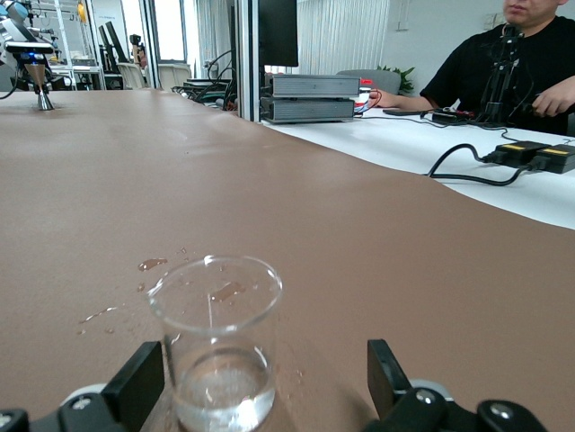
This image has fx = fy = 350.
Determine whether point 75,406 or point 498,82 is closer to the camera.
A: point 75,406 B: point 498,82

A

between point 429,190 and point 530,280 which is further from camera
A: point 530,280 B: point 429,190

B

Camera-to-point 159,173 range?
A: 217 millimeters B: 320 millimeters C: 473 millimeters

C

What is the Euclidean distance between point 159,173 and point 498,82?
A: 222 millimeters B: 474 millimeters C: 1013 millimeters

C

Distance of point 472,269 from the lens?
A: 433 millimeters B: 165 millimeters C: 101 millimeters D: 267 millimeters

D

